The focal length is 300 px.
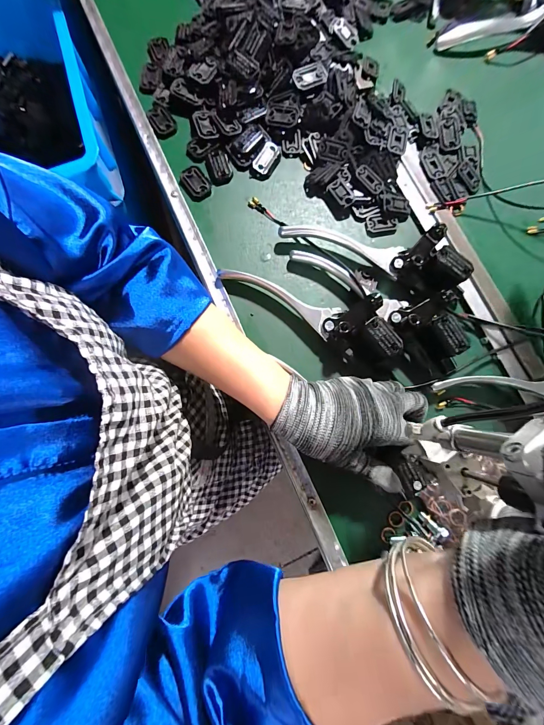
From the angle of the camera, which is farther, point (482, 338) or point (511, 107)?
point (511, 107)

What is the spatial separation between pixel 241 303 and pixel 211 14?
388 millimetres

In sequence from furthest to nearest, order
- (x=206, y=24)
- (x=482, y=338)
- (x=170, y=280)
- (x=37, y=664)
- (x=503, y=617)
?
(x=206, y=24) > (x=482, y=338) > (x=170, y=280) > (x=37, y=664) > (x=503, y=617)

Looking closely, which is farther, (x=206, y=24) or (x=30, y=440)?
(x=206, y=24)

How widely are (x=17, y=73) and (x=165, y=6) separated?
433 millimetres

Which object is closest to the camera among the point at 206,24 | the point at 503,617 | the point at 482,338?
the point at 503,617

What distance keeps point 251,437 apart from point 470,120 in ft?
1.671

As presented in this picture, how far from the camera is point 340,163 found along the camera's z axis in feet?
1.189

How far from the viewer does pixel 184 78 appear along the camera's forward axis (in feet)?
1.225

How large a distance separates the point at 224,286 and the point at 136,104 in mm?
282

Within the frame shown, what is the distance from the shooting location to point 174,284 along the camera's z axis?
0.822ft

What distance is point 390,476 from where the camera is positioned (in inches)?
10.48

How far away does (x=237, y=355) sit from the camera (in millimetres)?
268

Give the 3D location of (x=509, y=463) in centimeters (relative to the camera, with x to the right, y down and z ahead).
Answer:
(9.7, 4.1, 12.0)

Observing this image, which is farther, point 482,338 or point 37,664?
point 482,338

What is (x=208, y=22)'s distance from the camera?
0.389m

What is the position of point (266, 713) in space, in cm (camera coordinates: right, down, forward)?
(-0.3, 18.1, 15.1)

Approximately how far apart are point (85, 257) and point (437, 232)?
1.106 feet

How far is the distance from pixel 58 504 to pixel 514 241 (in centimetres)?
51.3

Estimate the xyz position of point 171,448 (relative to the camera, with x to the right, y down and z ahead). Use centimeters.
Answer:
(-7.7, 6.6, 22.4)

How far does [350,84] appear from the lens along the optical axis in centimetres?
36.5

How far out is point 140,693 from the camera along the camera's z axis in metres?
0.158

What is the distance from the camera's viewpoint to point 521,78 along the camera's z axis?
1.463 ft
